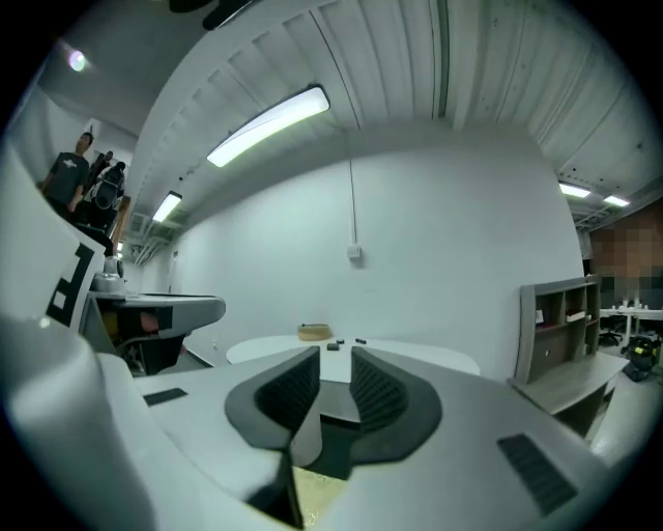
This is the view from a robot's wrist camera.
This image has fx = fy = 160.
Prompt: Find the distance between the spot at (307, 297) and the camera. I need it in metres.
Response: 0.88 meters

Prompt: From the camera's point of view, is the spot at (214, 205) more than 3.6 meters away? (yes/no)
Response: no

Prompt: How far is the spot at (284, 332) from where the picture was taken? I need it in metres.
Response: 0.90 meters

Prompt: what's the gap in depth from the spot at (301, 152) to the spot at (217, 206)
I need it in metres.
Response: 0.56 meters

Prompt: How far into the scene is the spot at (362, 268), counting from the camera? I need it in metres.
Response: 0.78 meters

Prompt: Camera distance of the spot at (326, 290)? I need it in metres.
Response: 0.83 meters

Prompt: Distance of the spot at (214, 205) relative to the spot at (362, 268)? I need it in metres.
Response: 2.25 meters

